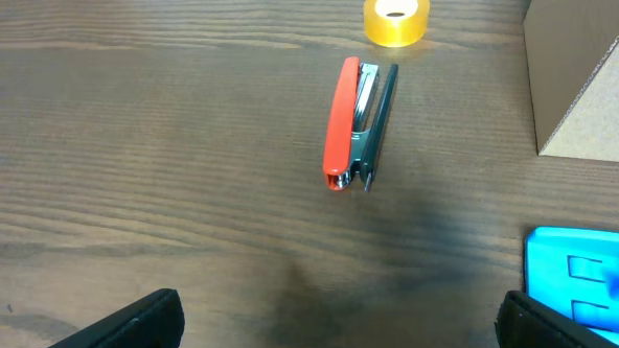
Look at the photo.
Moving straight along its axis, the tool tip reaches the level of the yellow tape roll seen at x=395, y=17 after 8.6 in.
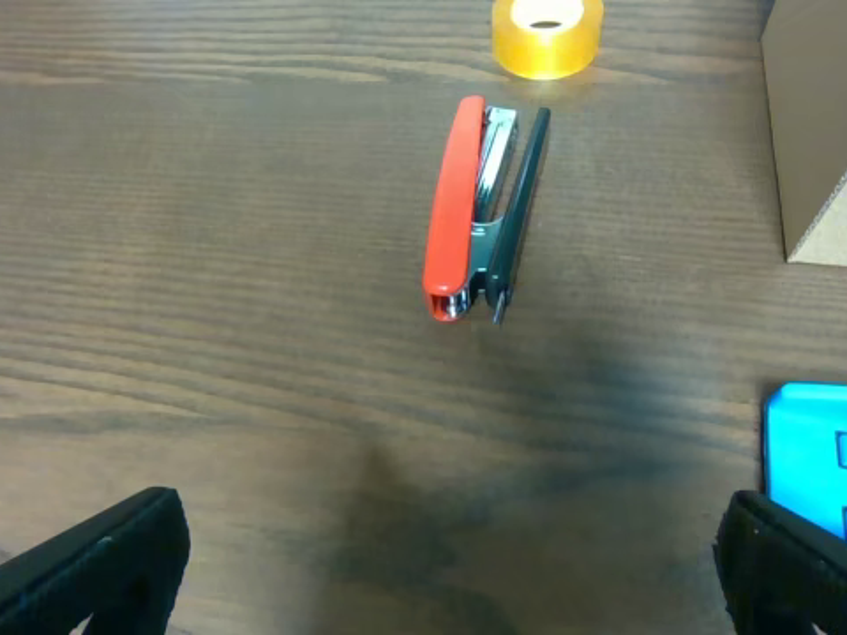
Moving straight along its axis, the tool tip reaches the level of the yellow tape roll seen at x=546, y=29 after 8.6 in.
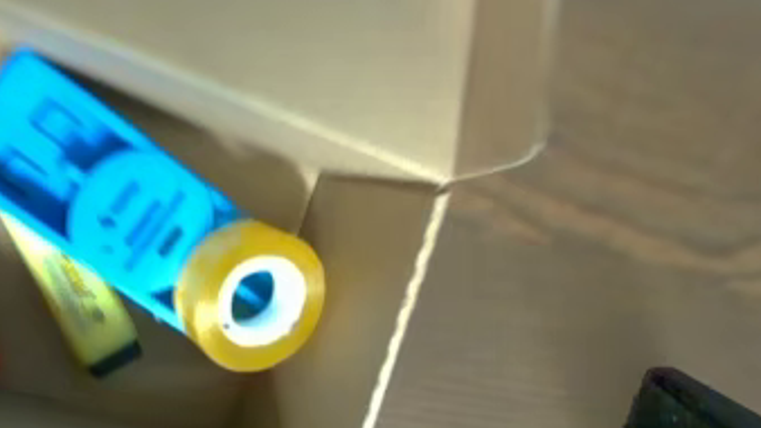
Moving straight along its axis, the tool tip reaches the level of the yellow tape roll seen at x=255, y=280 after 6.1 in.
